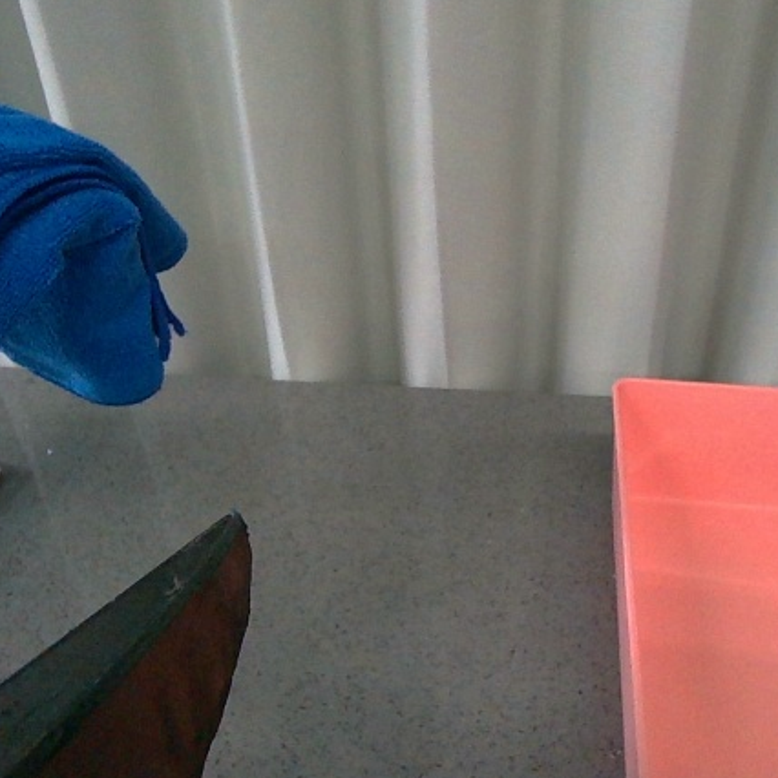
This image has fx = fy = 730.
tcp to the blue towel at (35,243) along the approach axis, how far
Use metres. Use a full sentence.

Measured along the approach axis, the fingertips are short of the blue towel at (35,243) by 0.169 metres.

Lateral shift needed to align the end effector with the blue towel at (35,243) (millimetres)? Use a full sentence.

Measured sideways from the fingers, the position of the blue towel at (35,243) is 166 millimetres to the left.

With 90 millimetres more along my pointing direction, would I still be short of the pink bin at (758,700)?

Yes

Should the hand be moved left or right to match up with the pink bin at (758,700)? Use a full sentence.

With the gripper as reference, the pink bin at (758,700) sits to the right.

